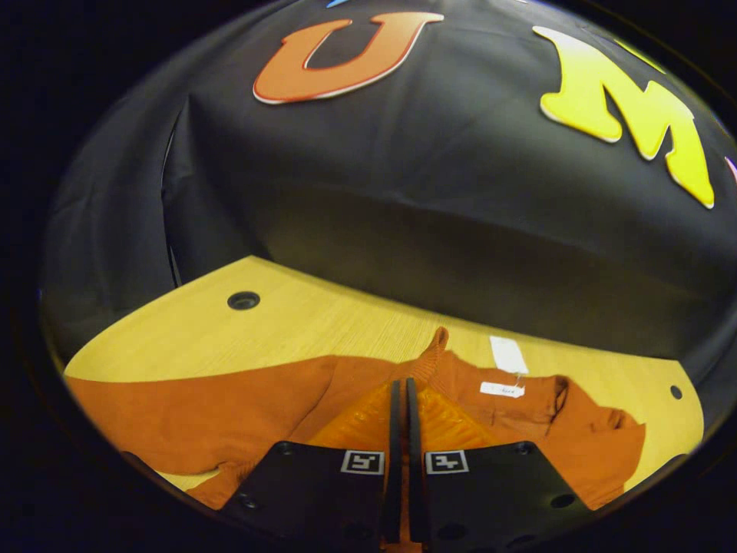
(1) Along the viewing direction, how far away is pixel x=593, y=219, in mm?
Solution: About 201 millimeters from the camera.
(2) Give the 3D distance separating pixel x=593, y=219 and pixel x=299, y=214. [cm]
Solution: They're about 42.2 centimeters apart.
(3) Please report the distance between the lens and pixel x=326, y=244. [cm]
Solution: It's roughly 39.3 centimeters from the lens.
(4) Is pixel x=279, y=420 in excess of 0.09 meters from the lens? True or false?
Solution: True
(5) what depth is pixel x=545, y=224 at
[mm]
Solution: 238 millimeters, roughly.
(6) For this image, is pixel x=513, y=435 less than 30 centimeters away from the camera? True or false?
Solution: True
